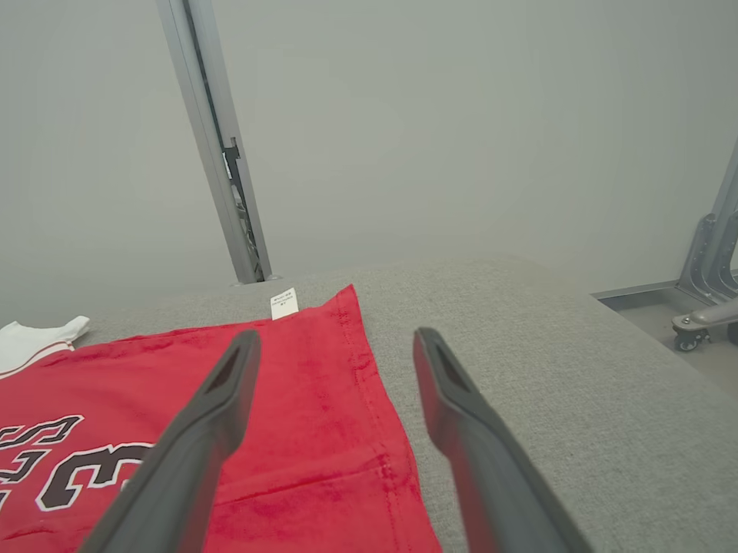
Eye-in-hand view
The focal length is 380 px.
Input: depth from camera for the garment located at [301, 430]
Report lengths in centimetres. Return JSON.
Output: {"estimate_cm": 21.6}
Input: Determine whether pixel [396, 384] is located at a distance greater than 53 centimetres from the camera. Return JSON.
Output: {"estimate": false}
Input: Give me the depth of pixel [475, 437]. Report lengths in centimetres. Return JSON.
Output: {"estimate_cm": 7.2}
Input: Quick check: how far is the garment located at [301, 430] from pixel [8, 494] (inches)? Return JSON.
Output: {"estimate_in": 6.7}
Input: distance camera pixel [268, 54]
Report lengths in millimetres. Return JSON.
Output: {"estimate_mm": 592}
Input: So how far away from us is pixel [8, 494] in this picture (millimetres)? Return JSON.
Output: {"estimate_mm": 180}
